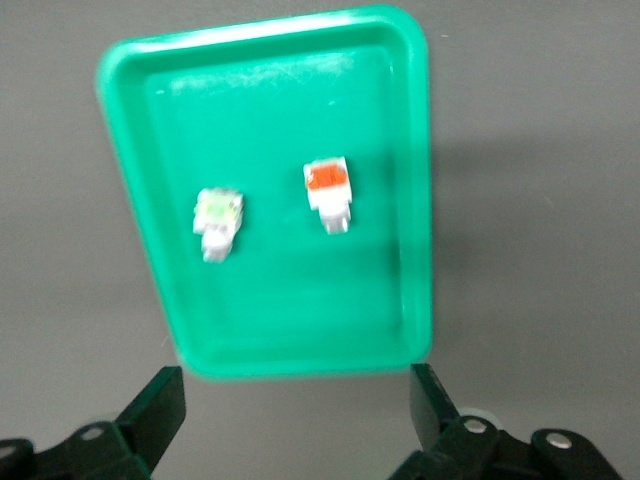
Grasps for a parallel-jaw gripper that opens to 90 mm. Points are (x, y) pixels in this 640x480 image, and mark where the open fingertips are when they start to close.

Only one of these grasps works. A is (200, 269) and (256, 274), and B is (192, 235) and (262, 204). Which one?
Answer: B

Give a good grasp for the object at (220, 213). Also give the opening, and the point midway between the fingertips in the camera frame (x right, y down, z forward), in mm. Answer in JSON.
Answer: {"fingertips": [[192, 217], [252, 226]], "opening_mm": 59, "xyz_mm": [-97, -21, 374]}

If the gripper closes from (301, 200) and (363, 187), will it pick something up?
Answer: Yes

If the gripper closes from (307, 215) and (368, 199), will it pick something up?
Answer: Yes

